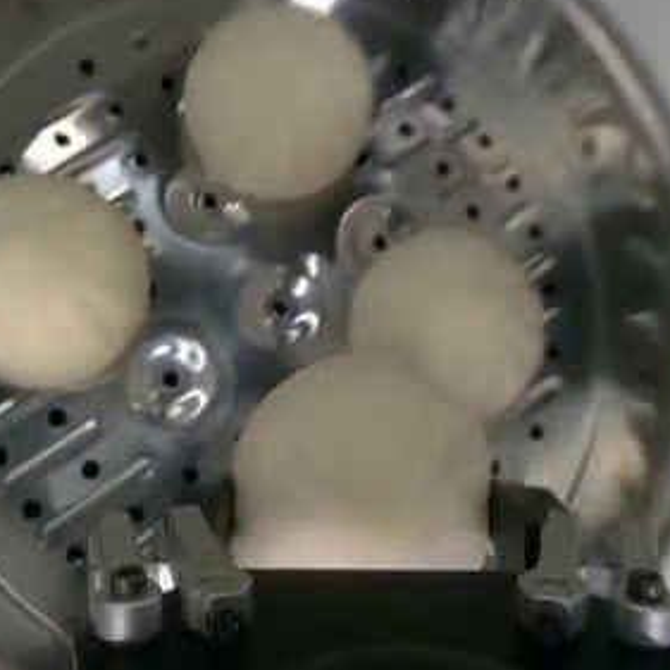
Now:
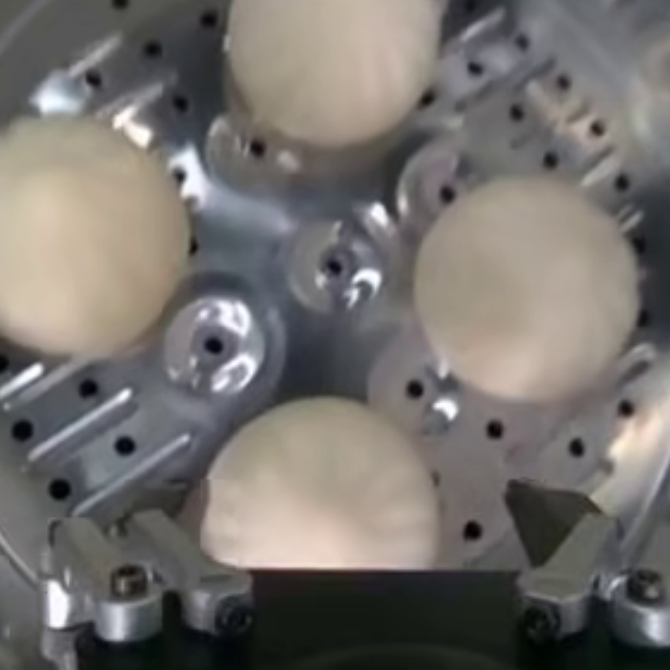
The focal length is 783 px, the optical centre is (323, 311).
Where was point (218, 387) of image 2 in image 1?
[172, 415]
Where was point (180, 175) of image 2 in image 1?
[140, 226]
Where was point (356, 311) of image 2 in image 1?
[297, 347]
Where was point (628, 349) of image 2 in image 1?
[537, 381]
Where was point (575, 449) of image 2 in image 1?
[495, 469]
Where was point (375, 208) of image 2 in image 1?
[315, 254]
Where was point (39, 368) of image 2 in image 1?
[12, 401]
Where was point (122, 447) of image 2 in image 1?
[88, 470]
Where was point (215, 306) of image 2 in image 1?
[173, 343]
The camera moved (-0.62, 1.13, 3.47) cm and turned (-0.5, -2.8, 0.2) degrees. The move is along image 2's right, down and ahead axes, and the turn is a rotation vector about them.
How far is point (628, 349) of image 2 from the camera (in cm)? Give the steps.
In image 1: (537, 381)
Lens distortion: small
Corrected for the turn = (537, 381) rotated by (0.5, 2.8, -0.2) degrees = (579, 374)
Parallax in x = 579 − 628 = -49 px
Pixels from centre = 579 − 323 = 256 px
Depth = (focal length × move right − pixels from centre × move ahead) ÷ parallax = (783 × (-0.62) − 256 × 3.47) ÷ (-49) = (-485.46 − 888.32) ÷ (-49) = -1373.78 ÷ (-49) = 28.0 cm
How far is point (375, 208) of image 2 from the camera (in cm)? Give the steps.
In image 1: (315, 254)
Lens distortion: small
Corrected for the turn = (315, 254) rotated by (0.5, 2.8, -0.2) degrees = (353, 247)
Parallax in y = 247 − 208 = 39 px
Pixels from centre = 247 − 311 = -64 px
Depth = (focal length × move down − pixels from centre × move ahead) ÷ parallax = (783 × 1.13 − (-64) × 3.47) ÷ 39 = (884.79 − (-222.08)) ÷ 39 = 1106.87 ÷ 39 = 28.4 cm
